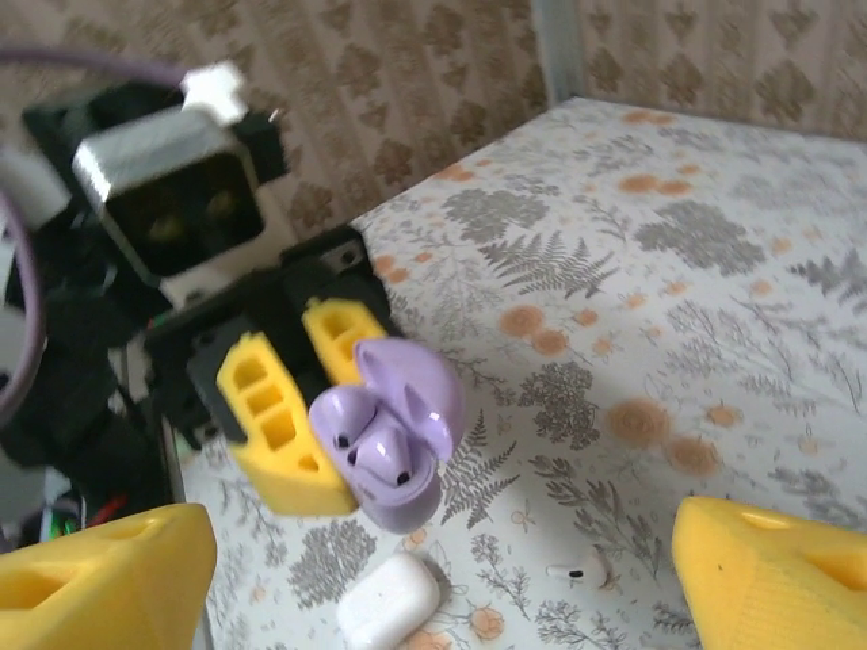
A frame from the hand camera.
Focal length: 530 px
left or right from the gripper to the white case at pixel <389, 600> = left
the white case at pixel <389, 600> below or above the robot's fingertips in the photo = below
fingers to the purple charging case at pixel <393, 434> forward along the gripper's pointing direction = 0.046 meters
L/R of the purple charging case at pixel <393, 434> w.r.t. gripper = left
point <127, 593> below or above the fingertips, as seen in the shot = below
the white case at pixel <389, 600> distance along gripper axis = 0.136 meters
